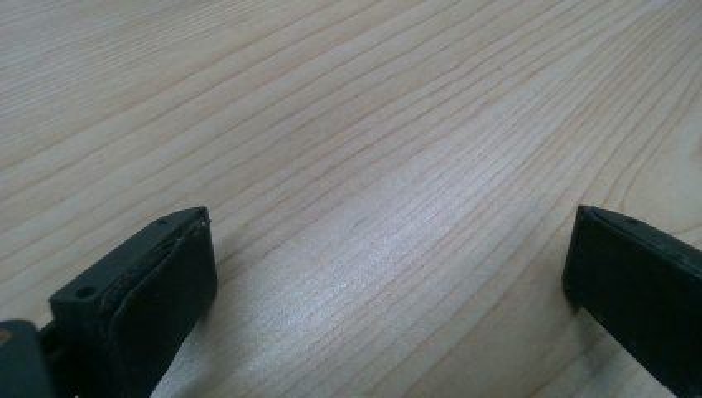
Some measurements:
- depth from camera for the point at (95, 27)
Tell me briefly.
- Roughly 144 millimetres from the viewpoint.
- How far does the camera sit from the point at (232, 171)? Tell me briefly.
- Somewhere near 118 millimetres.
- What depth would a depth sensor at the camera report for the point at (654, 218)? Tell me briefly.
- About 116 millimetres.
